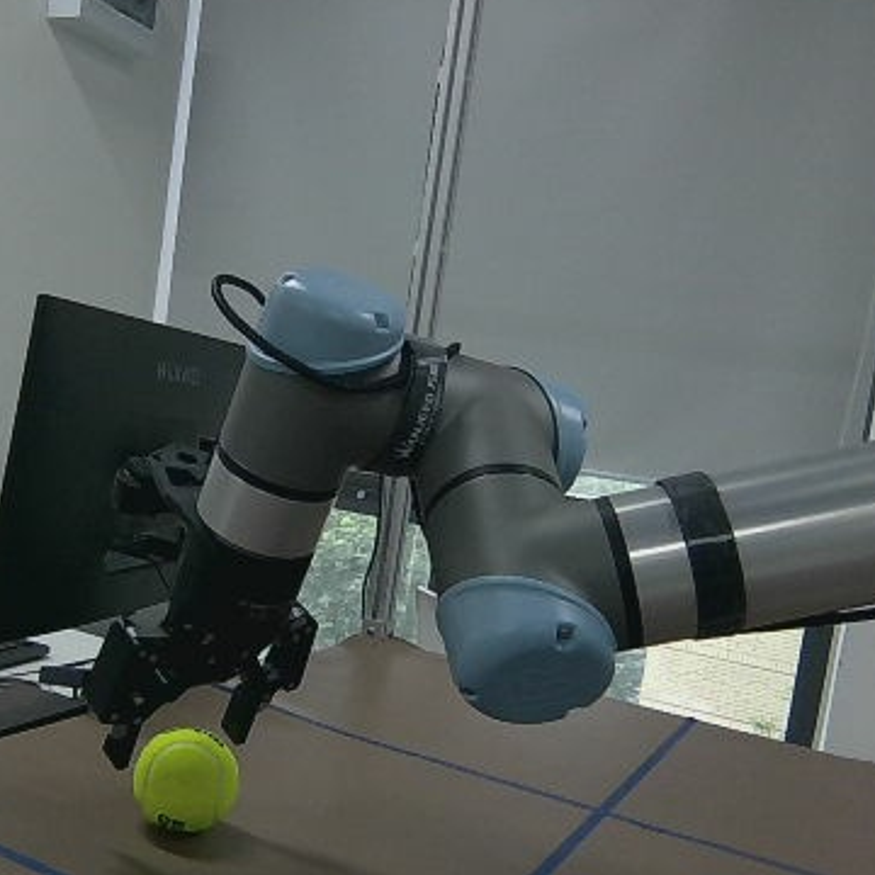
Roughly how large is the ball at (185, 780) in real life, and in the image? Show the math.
Physical size ≈ 6.5 cm
Opposite edges: (185, 727), (185, 832)
Size in pixels = 832 - 727 = 105 px
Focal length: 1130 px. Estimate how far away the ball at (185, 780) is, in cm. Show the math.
Distance = focal length × physical size / size in pixels = 1130 × 6.5 / 105 = 70.0 cm
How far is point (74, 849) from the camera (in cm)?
68.4
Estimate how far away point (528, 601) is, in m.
0.51
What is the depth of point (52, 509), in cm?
104.2
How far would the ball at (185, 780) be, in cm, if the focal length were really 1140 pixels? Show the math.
Distance = focal length × physical size / size in pixels = 1140 × 6.5 / 105 = 70.6 cm
